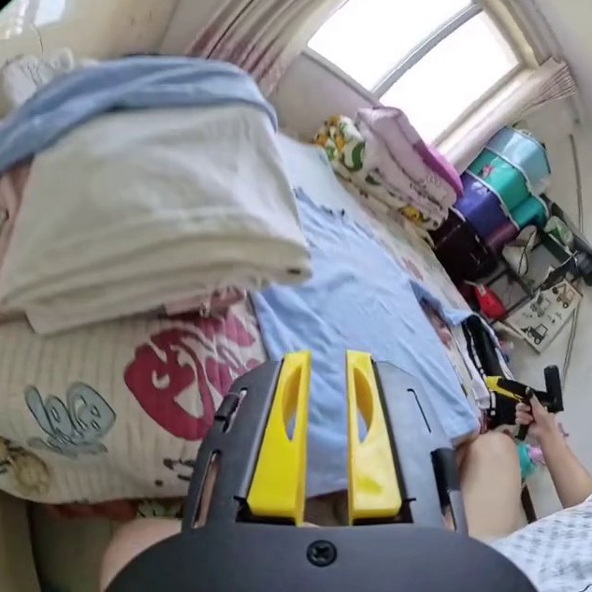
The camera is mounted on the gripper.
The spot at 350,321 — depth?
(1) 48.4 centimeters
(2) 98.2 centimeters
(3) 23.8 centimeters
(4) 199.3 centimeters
1
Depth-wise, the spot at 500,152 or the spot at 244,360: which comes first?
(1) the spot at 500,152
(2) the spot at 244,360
2
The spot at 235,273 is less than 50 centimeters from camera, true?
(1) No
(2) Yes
2
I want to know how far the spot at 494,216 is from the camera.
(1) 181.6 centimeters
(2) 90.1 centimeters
1
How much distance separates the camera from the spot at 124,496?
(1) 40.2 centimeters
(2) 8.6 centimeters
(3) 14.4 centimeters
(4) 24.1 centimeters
4
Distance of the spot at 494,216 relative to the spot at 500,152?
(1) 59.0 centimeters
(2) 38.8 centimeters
1
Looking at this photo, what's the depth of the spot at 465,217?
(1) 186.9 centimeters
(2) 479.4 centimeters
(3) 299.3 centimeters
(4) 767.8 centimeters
1
